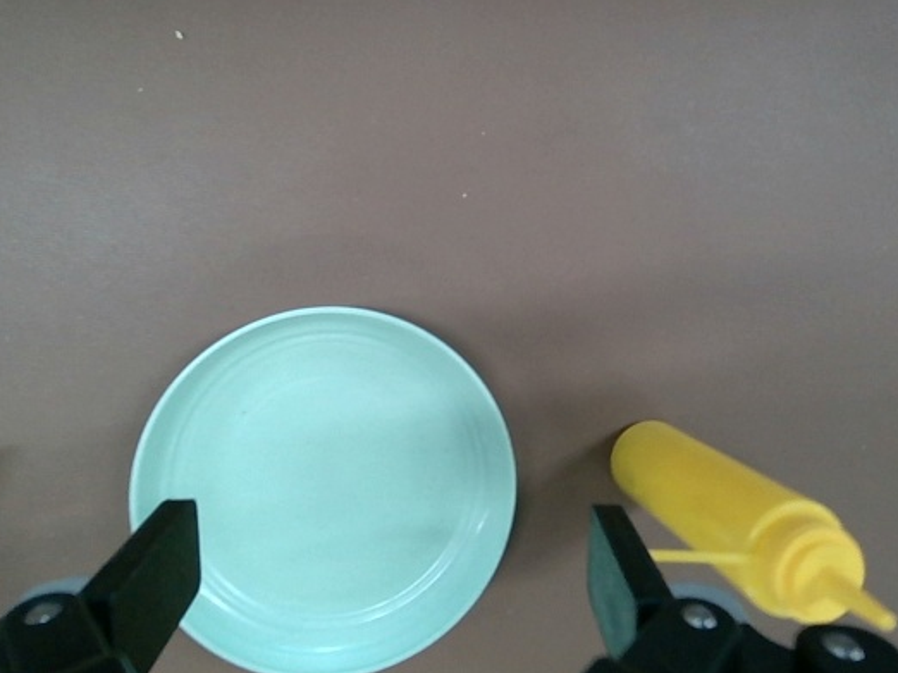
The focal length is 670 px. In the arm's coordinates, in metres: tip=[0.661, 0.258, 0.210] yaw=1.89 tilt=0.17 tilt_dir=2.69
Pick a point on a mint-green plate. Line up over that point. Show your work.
Mint-green plate: pixel (334, 441)
Going straight down, the gripper lands at: (377, 387)
Gap right in the picture ≈ -0.025 m
Gap up in the picture ≈ -0.030 m
Picture right, in the arm's axes = (cos(yaw), sin(yaw)) = (cos(1.89), sin(1.89)) = (-0.314, 0.949)
Picture up, in the arm's axes = (-sin(yaw), cos(yaw)) = (-0.949, -0.314)
Move = gap right × picture right + gap up × picture up = -0.025 × (-0.314, 0.949) + (-0.030) × (-0.949, -0.314) = (0.036, -0.014) m
New position = tip + move = (0.661, 0.258) + (0.036, -0.014) = (0.697, 0.244) m
Distance to move = √(0.036² + (-0.014)²) = 0.039 m
Already lined up (within 0.02 m)? 0.039 ≥ 0.02, so no
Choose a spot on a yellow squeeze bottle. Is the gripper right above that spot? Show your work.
Yellow squeeze bottle: pixel (774, 541)
Going straight down, the gripper lands at: (377, 387)
Gap right in the picture ≈ 0.150 m
Gap up in the picture ≈ -0.045 m
Picture right, in the arm's axes = (cos(yaw), sin(yaw)) = (cos(1.89), sin(1.89)) = (-0.314, 0.949)
Picture up, in the arm's axes = (-sin(yaw), cos(yaw)) = (-0.949, -0.314)
Move = gap right × picture right + gap up × picture up = 0.150 × (-0.314, 0.949) + (-0.045) × (-0.949, -0.314) = (-0.004, 0.156) m
New position = tip + move = (0.661, 0.258) + (-0.004, 0.156) = (0.657, 0.414) m
Distance to move = √((-0.004)² + 0.156²) = 0.156 m
Lined up (within 0.02 m)? 0.156 ≥ 0.02, so no
